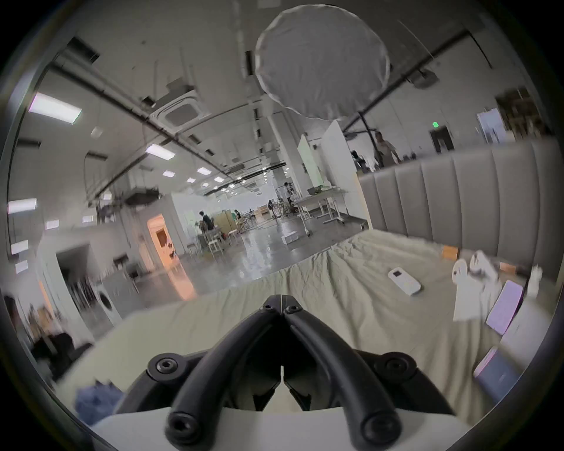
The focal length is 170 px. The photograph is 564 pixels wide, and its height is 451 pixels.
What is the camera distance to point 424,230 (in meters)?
0.560

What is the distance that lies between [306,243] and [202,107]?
3.407m

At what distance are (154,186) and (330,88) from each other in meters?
7.760

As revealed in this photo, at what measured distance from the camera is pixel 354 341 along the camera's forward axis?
319 mm

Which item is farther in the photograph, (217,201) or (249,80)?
(217,201)

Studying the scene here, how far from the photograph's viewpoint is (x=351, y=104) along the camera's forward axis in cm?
85.6

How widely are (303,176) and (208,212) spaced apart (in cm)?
445.0

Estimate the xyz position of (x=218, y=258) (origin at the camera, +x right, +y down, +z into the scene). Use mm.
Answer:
(-1572, 811, 3886)

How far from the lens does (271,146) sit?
7.117 m

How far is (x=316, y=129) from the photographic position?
5.926 m

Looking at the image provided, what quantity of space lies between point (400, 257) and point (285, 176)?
7.098 metres

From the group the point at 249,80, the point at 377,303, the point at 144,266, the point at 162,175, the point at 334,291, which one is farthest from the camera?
the point at 162,175

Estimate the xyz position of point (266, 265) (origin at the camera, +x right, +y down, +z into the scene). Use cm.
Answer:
(-23.6, 59.3, 244.9)

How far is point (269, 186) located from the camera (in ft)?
23.908

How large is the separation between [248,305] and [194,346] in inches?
11.20

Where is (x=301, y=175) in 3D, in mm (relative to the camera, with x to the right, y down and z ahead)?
(673, -1762, 5647)

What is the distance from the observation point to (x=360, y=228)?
2.366m

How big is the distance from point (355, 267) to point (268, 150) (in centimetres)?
761.8

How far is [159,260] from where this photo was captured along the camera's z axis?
5976 mm

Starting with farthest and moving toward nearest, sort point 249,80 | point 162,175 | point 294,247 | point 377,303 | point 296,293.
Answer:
1. point 162,175
2. point 249,80
3. point 294,247
4. point 296,293
5. point 377,303

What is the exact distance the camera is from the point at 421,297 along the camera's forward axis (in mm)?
330

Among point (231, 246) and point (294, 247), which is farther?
point (231, 246)

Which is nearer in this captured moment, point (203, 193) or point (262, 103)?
point (262, 103)
